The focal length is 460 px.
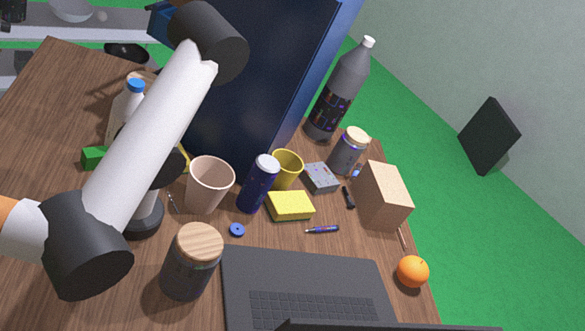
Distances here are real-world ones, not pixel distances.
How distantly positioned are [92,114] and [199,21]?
498 mm

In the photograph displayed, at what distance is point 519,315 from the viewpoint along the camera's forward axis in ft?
8.352

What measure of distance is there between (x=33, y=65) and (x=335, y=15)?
70.9 centimetres

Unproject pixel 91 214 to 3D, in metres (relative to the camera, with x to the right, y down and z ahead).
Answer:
(-0.215, 0.053, 0.493)

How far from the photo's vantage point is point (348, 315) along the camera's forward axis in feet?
2.858

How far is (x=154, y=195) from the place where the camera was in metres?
0.787

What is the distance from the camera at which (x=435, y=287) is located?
242.9 cm

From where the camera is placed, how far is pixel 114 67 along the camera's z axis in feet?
3.798

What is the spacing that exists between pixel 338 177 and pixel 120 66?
0.628 metres

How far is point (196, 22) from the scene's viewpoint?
0.622m

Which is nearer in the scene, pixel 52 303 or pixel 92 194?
pixel 92 194

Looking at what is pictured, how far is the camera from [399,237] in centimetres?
112.7

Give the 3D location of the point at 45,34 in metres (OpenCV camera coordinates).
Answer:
(-0.862, -0.458, 1.604)

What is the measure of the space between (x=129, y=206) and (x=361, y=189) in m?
0.715

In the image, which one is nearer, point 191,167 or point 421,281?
point 191,167

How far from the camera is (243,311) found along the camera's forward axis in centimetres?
78.8

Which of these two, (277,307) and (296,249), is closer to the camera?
(277,307)
